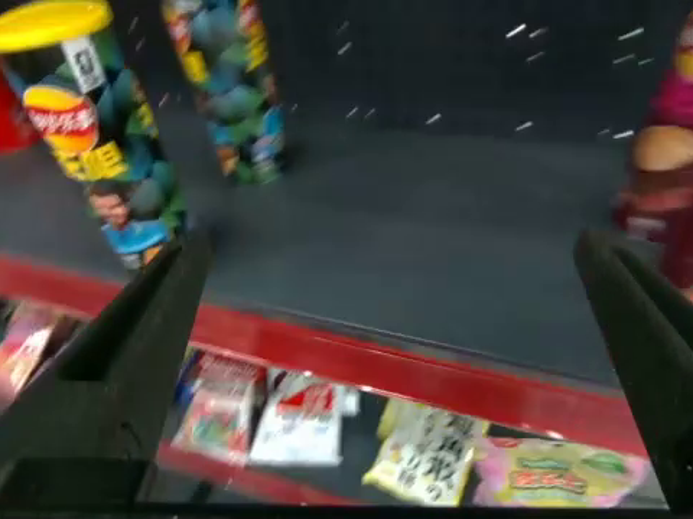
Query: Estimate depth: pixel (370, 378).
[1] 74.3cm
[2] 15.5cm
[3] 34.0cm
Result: [3] 34.0cm
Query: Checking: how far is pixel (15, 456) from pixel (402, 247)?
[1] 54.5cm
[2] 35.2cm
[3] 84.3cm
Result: [2] 35.2cm
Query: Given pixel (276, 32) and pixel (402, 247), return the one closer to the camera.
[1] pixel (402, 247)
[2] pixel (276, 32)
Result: [1] pixel (402, 247)
